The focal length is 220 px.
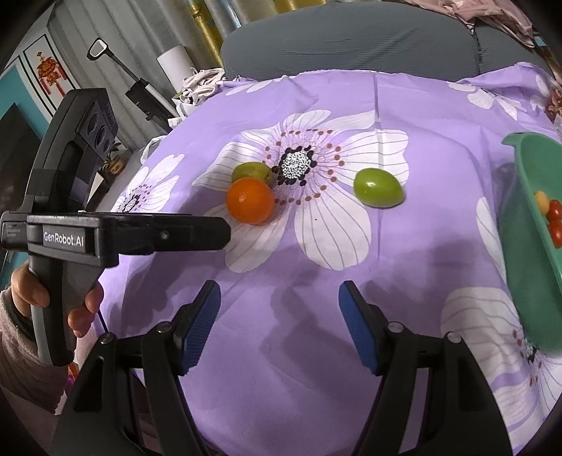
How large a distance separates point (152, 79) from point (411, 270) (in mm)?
1750

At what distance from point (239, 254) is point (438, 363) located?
176mm

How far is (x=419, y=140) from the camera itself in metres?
0.170

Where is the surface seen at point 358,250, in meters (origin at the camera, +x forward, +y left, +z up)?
(0.164, -0.060, -0.017)

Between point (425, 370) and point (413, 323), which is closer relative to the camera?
point (425, 370)

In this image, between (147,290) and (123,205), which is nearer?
(147,290)

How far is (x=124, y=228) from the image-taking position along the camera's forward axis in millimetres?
68

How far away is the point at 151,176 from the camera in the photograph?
35.9cm

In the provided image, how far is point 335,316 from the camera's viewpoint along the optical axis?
138mm

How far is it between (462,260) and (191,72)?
132.1 centimetres

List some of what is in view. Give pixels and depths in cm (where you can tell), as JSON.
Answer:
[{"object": "smaller green fruit", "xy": [378, 188], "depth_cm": 16.3}, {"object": "green bowl", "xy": [519, 253]}]

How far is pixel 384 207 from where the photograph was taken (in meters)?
0.173

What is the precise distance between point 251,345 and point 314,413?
0.218 ft

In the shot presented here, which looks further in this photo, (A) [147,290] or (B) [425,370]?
(A) [147,290]

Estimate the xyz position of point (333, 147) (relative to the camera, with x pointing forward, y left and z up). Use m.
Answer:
(0.212, -0.054, 0.087)

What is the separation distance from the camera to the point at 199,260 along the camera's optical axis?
0.195 meters

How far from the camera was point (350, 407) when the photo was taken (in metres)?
0.090

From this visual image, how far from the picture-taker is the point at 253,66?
51.6 cm
